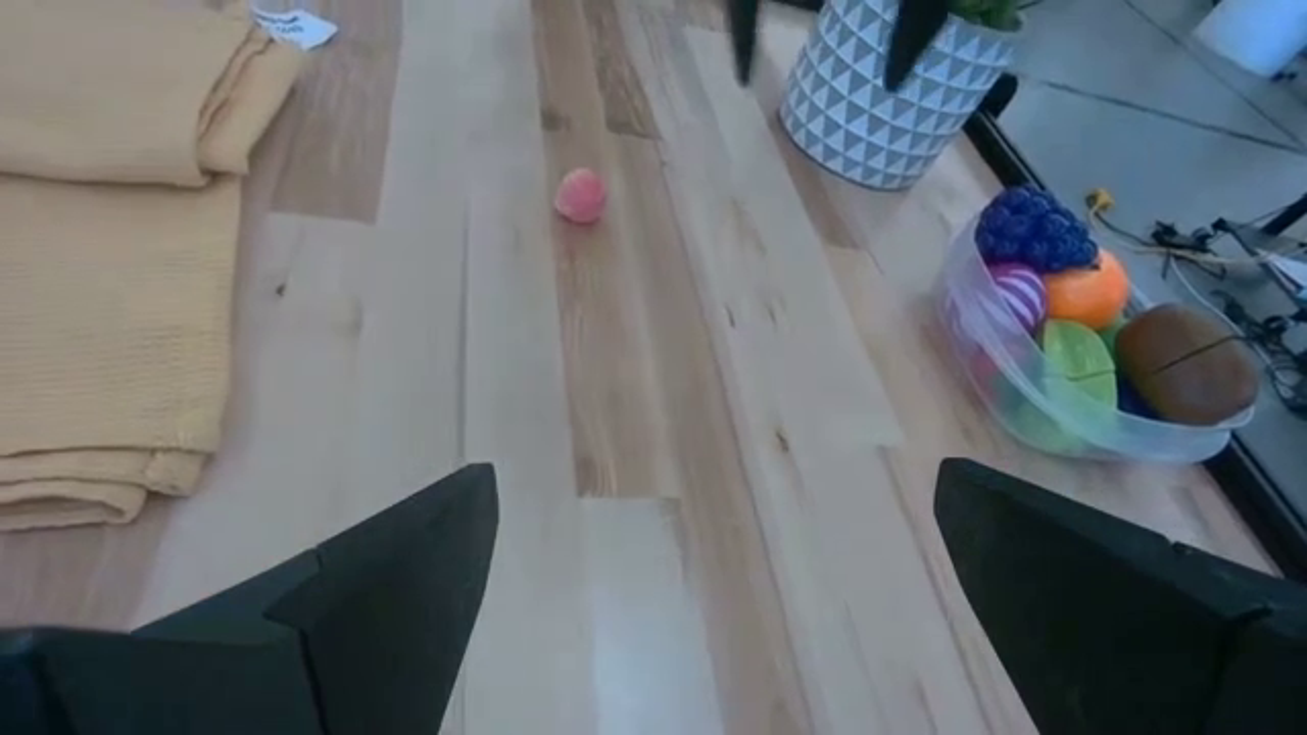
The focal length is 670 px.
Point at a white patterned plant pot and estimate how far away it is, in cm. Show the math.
Position in the image: (873, 133)
Edge pixels: (795, 68), (967, 117)
Span in the image = sqrt((967 - 795)^2 + (117 - 68)^2) = 179 px
Actual span: about 12.5 cm
Distance = focal length * actual span / span in the image = 670 * 12.5 / 179 = 46.8 cm
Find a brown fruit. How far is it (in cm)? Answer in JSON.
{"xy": [1187, 364], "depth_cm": 33.8}
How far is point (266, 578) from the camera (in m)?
0.07
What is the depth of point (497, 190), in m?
0.36
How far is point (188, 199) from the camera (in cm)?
28.2
